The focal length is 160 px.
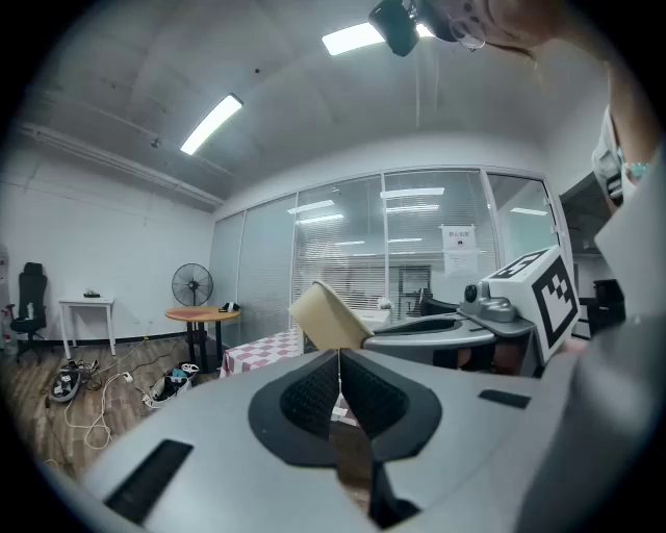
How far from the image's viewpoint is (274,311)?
1.93m

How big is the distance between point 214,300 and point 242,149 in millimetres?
2905

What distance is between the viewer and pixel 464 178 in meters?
1.17

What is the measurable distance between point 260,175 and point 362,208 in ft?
6.68

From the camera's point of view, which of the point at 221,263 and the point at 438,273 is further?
the point at 221,263

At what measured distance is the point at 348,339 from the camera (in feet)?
0.42

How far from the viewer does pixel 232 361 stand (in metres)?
0.70

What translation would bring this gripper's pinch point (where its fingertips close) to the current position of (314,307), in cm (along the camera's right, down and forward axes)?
(-2.6, -1.7, 3.1)

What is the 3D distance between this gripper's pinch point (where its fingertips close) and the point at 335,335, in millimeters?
22

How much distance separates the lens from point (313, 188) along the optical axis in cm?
186.5

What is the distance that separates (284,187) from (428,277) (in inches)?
84.53

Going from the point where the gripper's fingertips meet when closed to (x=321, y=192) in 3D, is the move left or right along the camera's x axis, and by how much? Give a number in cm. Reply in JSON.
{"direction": "left", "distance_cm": 17.3}

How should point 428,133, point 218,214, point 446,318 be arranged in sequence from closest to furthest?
point 446,318
point 428,133
point 218,214

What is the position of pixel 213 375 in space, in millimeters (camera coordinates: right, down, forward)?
(-1390, 1237, 1336)

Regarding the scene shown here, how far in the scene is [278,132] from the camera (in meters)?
2.07

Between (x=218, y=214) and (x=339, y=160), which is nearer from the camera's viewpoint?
(x=339, y=160)

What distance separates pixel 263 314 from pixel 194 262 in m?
2.03

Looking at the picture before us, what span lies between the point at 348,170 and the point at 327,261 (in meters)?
1.13

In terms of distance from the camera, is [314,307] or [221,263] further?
[221,263]

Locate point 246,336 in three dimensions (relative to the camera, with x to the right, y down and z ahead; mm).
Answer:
(-1359, 1057, 2123)

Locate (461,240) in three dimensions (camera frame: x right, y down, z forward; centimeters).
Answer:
(112.4, -24.2, 116.2)

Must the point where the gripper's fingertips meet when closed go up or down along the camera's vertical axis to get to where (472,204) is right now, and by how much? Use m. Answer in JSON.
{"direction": "up", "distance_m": 0.651}

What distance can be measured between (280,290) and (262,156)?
2.51 meters

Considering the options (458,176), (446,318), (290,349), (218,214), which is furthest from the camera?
(218,214)

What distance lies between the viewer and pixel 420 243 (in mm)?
1310

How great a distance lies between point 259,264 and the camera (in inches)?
83.28

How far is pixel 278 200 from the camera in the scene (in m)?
2.11
